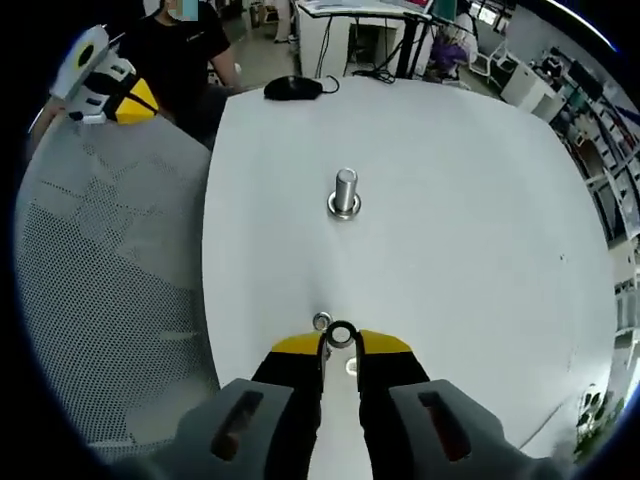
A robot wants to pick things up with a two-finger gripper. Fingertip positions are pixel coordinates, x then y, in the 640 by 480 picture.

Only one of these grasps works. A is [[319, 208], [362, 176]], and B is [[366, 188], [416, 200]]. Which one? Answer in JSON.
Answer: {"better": "A", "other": "misses"}

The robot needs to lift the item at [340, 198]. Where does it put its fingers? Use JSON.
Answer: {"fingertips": [[324, 191], [364, 196]]}

